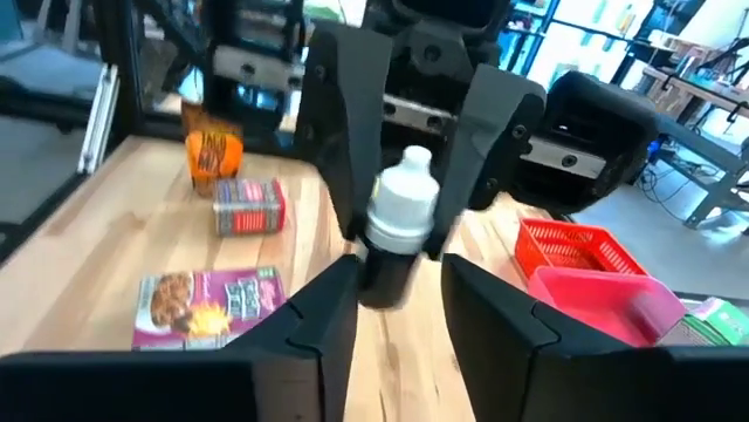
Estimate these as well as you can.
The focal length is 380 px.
Question: How far across, left or right, is the white cap from the jaws, in millimetres?
Answer: Left by 3 millimeters.

